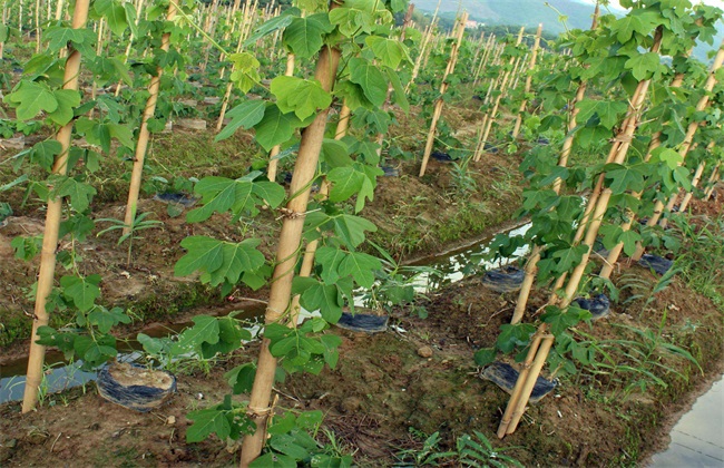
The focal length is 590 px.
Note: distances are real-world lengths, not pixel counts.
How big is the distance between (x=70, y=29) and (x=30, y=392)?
6.51 feet

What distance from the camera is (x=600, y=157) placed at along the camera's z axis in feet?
36.5

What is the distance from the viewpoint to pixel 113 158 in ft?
22.3

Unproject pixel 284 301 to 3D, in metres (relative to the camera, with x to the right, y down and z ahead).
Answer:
(-0.29, 0.25, 2.18)

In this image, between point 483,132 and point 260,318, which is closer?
point 260,318

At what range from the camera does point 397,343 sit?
4852 mm

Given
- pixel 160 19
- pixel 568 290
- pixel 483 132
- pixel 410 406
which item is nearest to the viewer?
pixel 568 290

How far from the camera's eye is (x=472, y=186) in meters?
8.70

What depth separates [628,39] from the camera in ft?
9.42

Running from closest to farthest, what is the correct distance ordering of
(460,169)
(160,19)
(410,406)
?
1. (410,406)
2. (160,19)
3. (460,169)

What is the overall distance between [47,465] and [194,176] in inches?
178

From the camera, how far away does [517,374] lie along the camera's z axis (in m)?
4.20

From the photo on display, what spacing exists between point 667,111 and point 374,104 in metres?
2.09

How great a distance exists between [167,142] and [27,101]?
520 centimetres

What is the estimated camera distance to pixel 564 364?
359 centimetres

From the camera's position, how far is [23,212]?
5.64m

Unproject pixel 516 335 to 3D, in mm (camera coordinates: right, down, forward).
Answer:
(929, 614, 3539)

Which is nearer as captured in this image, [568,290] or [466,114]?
[568,290]

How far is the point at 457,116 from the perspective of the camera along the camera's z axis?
1280 centimetres

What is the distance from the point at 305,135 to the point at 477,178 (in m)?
7.54

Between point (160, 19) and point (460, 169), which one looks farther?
point (460, 169)

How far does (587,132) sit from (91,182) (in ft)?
17.0

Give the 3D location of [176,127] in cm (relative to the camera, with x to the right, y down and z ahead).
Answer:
(-258, -148, 817)
